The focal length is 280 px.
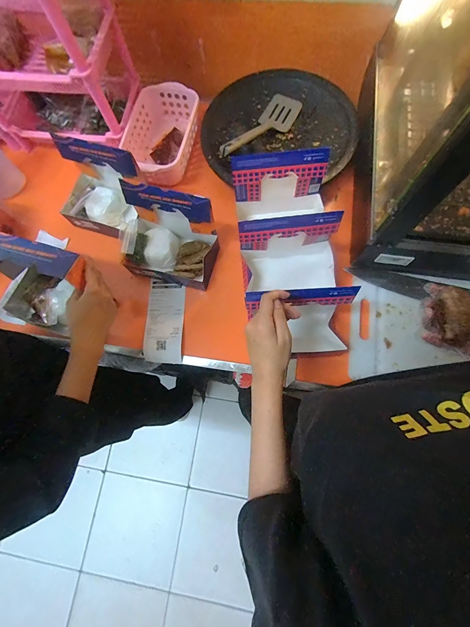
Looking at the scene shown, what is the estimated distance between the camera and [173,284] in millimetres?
617

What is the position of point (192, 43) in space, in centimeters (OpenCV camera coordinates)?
(-11.4, -73.2, 76.0)

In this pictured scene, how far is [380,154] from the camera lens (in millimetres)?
511

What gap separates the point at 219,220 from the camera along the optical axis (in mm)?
660

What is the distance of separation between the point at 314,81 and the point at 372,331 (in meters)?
0.611

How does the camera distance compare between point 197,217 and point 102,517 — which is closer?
point 197,217

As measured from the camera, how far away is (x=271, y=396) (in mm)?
381

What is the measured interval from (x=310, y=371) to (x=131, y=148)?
650 mm

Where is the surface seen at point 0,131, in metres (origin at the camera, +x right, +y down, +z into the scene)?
(-0.565, -0.439, 0.675)

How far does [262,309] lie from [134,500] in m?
1.390

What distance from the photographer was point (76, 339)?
43.9cm

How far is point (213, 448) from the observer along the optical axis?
4.465 ft

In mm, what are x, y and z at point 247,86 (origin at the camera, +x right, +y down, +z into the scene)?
(30, -552, 683)

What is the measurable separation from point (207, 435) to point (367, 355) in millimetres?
1044

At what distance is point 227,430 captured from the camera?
1381mm

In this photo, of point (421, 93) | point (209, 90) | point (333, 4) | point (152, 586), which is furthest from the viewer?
point (152, 586)

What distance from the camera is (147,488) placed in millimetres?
1329

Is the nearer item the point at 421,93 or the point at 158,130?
the point at 421,93

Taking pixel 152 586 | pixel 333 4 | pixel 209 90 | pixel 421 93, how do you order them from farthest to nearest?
pixel 152 586 → pixel 209 90 → pixel 333 4 → pixel 421 93

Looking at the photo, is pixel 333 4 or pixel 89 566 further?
pixel 89 566

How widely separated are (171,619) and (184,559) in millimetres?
216

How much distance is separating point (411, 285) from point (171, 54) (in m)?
0.879

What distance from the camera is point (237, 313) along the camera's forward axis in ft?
1.995
